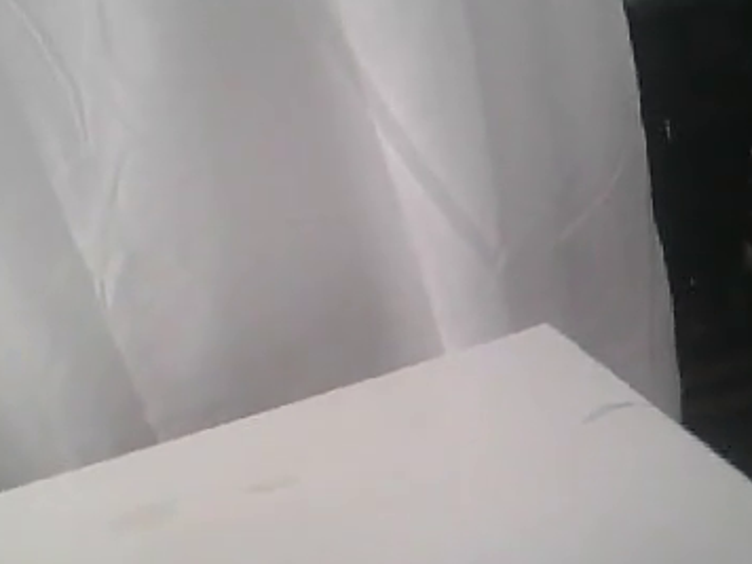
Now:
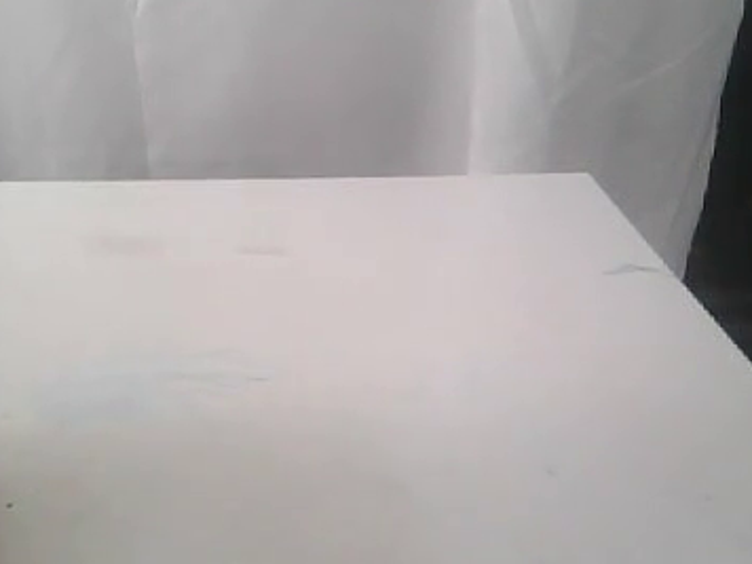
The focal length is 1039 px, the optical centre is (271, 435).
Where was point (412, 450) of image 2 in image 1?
out of view
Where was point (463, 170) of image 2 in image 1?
[435, 351]
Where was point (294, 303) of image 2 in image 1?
[304, 530]
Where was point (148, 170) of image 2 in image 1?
[154, 428]
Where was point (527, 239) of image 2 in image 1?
[506, 405]
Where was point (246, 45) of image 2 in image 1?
[209, 300]
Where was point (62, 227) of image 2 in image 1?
[82, 515]
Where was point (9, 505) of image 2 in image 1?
out of view
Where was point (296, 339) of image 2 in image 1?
out of view
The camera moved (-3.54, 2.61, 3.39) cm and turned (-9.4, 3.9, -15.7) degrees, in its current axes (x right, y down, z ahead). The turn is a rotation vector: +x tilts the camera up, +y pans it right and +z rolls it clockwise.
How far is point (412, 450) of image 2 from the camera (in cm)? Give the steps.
Same point in image 1: out of view, so can't triangulate
Depth by eye ≈ 44.2 cm
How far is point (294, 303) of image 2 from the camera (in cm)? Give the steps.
Same point in image 1: (304, 530)
Lens distortion: small
Corrected for the turn = (304, 530) rotated by (9.4, -3.9, 15.7) degrees = (230, 357)
Disparity in x = 230 - 294 = -64 px
Pixels from centre = 230 - 271 = -41 px
Depth = (focal length * move right - pixels from centre * move ahead) / disparity = (1039 * (-3.54) - (-41) * 3.39) / (-64) = (-3678.06 - (-138.99)) / (-64) = -3539.07 / (-64) = 55.3 cm
